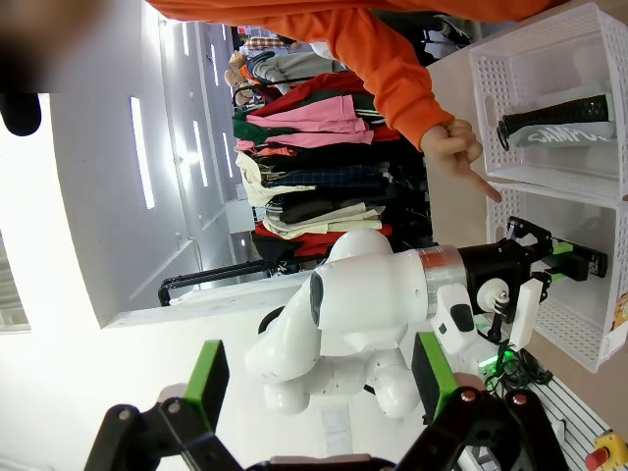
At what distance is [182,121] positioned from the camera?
4.40 metres

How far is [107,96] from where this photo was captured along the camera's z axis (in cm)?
242.7

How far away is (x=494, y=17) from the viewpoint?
1.442 ft

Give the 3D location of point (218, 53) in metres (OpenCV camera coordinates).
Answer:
(-1.976, -3.760, 6.304)

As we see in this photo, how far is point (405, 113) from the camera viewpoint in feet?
1.64

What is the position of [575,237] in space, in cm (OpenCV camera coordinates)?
(38.2, -0.4, 42.9)

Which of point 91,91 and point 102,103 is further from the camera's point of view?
point 102,103

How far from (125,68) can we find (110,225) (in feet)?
5.27

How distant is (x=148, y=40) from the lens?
337.7cm

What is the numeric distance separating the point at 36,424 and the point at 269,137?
315.0cm

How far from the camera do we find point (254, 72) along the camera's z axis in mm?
2799

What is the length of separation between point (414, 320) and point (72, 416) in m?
3.00

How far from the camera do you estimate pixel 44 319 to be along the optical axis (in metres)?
1.92

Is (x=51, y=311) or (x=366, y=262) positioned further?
(x=51, y=311)

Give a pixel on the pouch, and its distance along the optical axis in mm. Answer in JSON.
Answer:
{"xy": [554, 122], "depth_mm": 328}

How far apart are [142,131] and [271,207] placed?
2.00 meters

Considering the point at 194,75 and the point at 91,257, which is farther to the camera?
the point at 194,75

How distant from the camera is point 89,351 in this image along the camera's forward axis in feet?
6.53
